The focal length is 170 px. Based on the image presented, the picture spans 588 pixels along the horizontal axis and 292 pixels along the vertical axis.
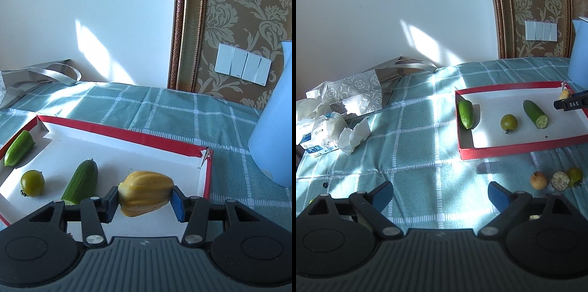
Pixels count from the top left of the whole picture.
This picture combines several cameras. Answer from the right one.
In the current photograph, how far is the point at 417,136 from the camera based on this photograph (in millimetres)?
368

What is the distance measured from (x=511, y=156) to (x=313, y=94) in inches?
23.23

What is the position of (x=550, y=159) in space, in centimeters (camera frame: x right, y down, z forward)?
(20.2, 2.6, 26.5)

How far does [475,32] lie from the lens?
1.934ft

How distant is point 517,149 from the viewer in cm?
27.2

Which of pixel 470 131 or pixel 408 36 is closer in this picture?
pixel 470 131

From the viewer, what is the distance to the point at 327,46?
54.9 cm

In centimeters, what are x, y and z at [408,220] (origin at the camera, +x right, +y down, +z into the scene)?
(-5.4, 12.2, 25.2)

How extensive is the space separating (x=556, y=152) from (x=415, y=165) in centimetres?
27.8

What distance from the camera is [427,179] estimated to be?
0.293 metres

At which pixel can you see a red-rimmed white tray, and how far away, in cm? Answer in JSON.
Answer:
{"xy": [524, 149], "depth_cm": 27.2}

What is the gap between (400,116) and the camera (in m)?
0.422

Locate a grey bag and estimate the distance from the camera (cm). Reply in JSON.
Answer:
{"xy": [360, 92], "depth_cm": 43.6}

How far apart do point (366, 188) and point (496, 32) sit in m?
0.697

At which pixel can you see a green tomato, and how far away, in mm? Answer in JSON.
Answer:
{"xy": [508, 121], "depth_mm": 301}

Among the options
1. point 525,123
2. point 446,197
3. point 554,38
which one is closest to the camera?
point 446,197

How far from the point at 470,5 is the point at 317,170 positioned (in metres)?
0.795

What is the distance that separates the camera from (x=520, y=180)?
25.6cm

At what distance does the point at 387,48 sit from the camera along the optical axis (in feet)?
2.052

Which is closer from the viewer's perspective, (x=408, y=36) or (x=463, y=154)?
(x=463, y=154)
